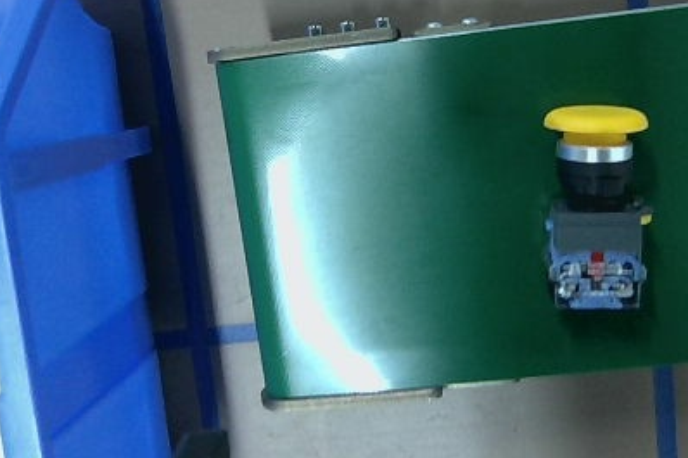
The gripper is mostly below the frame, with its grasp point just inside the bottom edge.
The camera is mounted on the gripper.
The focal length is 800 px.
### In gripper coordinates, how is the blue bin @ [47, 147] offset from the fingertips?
left 15.9 centimeters; up 4.4 centimeters; forward 15.9 centimeters

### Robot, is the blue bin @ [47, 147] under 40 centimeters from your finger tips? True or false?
true

